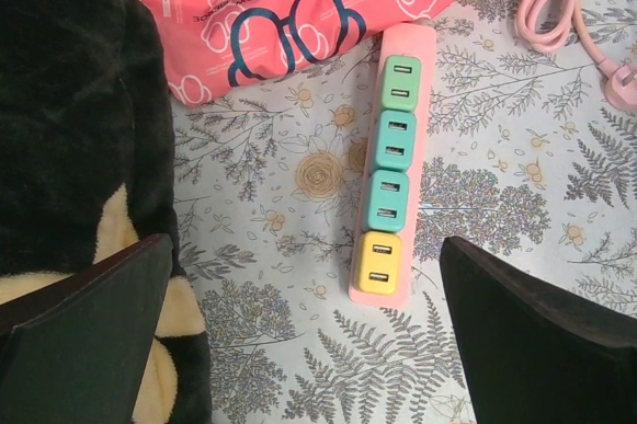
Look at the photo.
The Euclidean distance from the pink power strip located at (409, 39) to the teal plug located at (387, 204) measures 6.0 inches.
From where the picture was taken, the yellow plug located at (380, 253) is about 12.1 inches away.
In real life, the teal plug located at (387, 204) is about 1.6 inches long.
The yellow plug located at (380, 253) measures 1.0 inches across.
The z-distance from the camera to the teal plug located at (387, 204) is 12.3 inches.
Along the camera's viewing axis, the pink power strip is 15.2 inches out.
